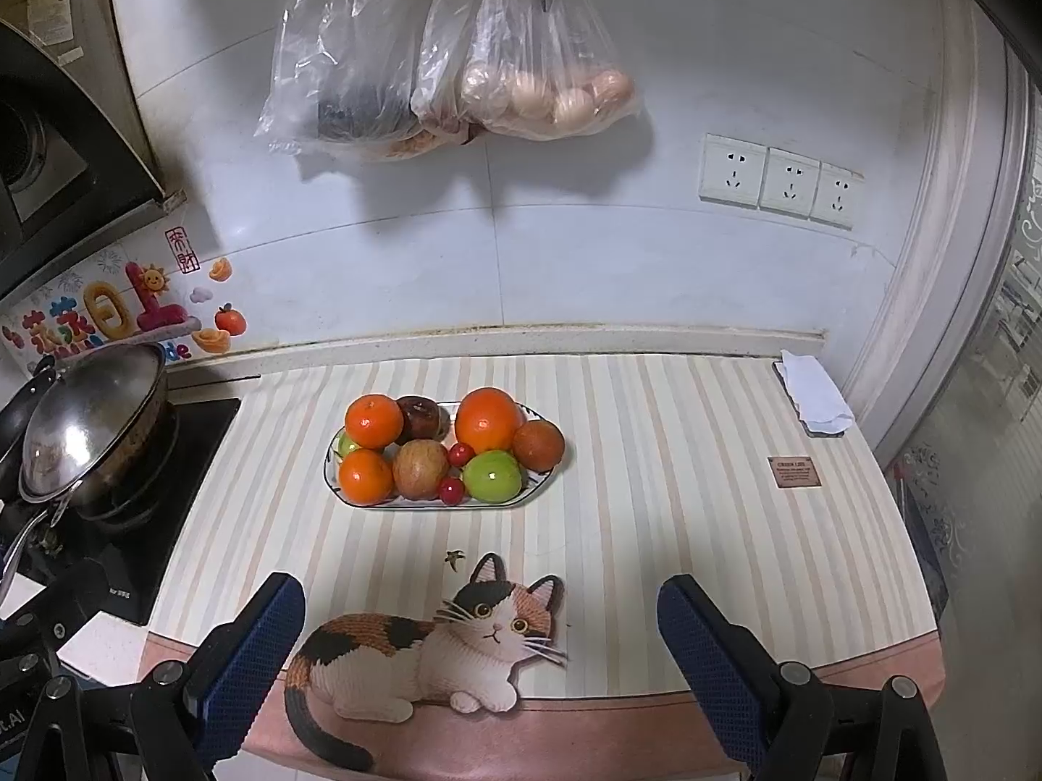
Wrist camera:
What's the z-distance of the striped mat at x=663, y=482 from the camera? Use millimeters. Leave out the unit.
486
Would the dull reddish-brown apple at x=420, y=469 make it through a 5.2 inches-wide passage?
yes
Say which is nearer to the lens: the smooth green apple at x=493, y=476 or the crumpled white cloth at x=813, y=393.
smooth green apple
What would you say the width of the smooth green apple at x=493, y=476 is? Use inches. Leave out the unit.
2.4
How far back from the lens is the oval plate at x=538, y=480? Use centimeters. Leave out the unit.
48.7
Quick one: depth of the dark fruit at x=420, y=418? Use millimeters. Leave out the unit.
505
